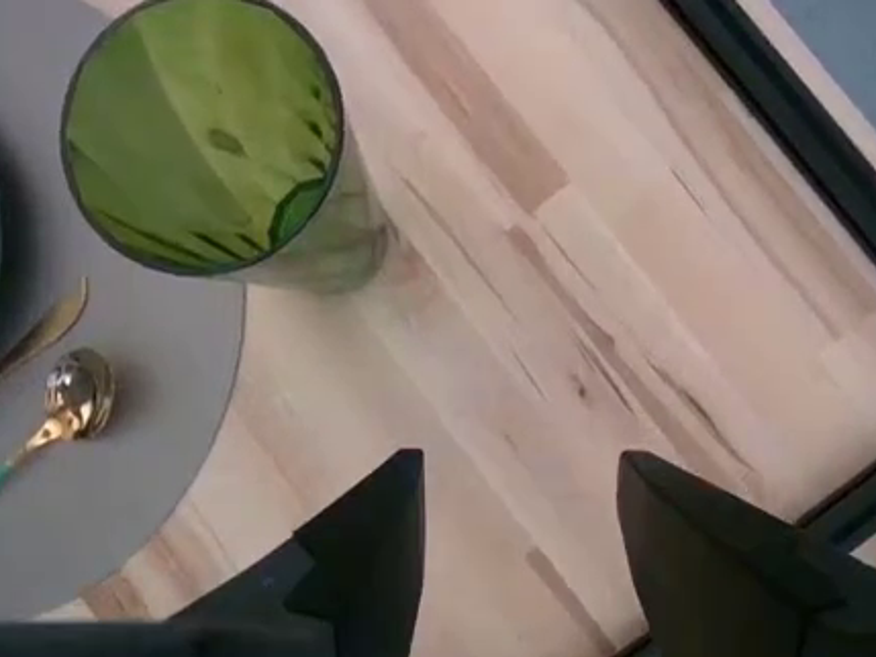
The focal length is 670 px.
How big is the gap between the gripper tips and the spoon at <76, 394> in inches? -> 12.3 in
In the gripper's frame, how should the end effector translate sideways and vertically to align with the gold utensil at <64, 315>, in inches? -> 9.3 in to the left / 1.8 in down
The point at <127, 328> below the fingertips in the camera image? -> no
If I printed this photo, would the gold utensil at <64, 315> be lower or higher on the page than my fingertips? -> higher
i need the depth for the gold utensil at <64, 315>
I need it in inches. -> 14.5 in
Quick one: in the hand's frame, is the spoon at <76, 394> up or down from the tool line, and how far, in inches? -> 3.0 in down
